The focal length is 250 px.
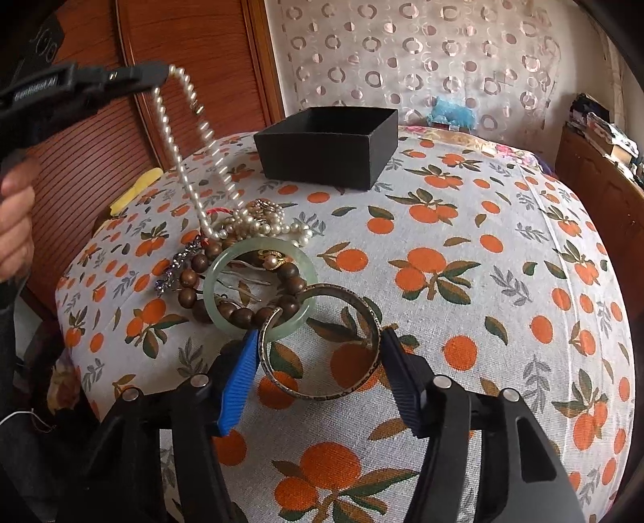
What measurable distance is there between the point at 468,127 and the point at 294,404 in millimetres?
2019

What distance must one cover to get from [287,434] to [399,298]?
99mm

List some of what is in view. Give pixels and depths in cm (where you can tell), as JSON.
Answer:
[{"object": "bangle", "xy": [320, 342]}, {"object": "black box", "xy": [328, 147], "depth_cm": 20.7}, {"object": "pearl necklace", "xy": [166, 130]}, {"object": "orange-print cloth", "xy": [463, 250], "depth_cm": 16.3}]

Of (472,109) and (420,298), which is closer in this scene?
(420,298)

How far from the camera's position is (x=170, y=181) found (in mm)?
345

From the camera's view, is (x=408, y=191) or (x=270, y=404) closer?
(x=270, y=404)

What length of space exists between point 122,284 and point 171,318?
3.84 inches

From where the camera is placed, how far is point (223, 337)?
0.463 ft

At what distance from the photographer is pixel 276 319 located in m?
0.136

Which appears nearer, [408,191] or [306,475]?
[306,475]

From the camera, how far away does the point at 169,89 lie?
0.631m

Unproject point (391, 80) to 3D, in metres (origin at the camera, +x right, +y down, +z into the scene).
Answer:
(0.563, -1.510, 1.466)

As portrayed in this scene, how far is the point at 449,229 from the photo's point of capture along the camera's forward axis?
17.9 centimetres

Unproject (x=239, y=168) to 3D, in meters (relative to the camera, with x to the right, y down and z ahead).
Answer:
(-0.113, -0.143, 0.311)

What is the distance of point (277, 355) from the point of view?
5.13 inches

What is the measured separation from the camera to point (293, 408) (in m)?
0.109

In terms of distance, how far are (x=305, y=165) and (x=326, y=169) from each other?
0.074 ft

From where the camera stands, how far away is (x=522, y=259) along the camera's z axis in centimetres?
14.7
